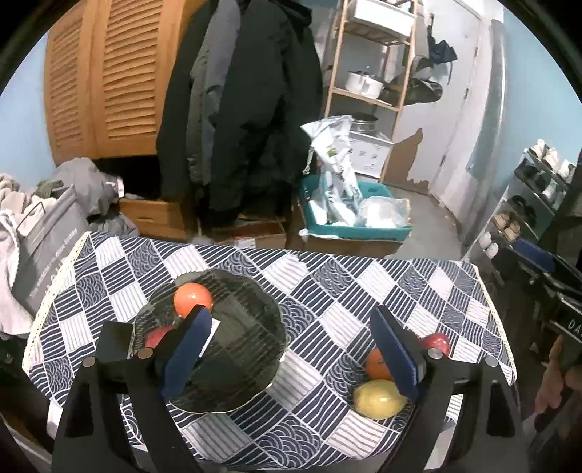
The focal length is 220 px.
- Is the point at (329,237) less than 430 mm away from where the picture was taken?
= no
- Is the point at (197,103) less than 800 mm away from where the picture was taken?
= yes
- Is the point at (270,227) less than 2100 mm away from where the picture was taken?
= yes
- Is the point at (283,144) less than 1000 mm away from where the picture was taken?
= yes
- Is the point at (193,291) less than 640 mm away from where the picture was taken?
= yes
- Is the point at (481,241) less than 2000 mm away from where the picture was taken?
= yes
